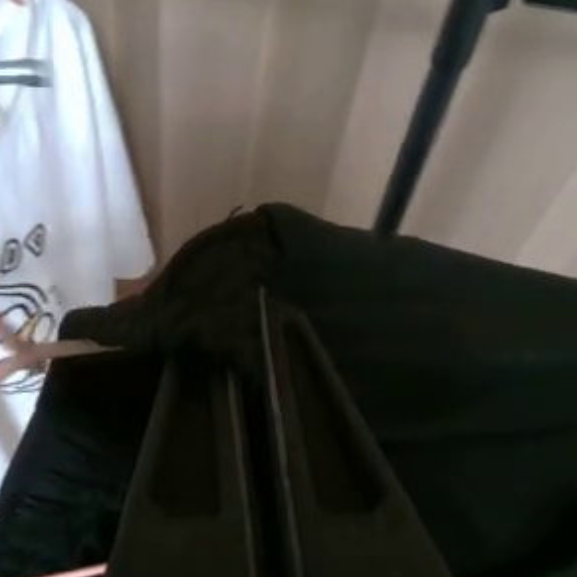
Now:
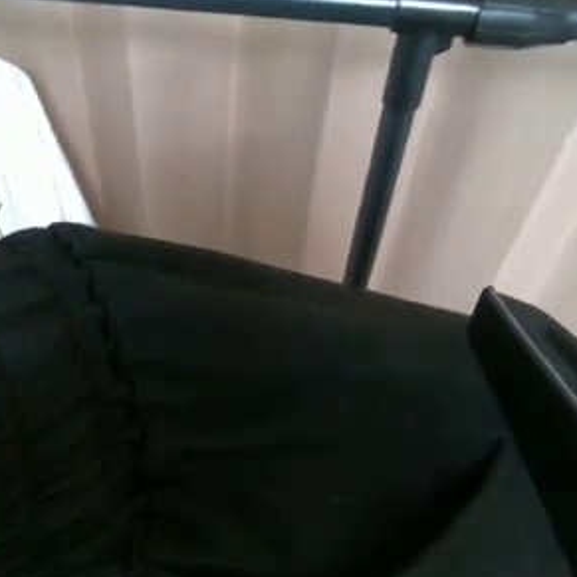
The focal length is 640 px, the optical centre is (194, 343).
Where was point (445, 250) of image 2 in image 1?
[463, 230]
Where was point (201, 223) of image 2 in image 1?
[219, 182]
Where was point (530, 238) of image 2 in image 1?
[551, 224]
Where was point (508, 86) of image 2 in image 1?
[549, 63]
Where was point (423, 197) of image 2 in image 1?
[448, 173]
